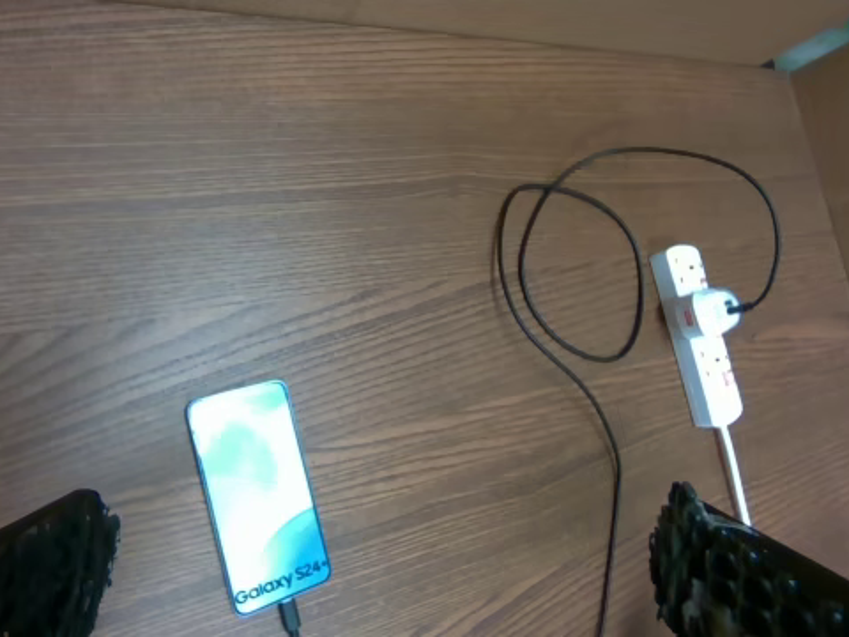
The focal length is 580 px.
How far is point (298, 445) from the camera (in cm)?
44.5
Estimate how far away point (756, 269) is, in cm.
75.9
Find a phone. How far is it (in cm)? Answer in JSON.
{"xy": [239, 422], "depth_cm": 43.1}
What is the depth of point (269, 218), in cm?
47.8
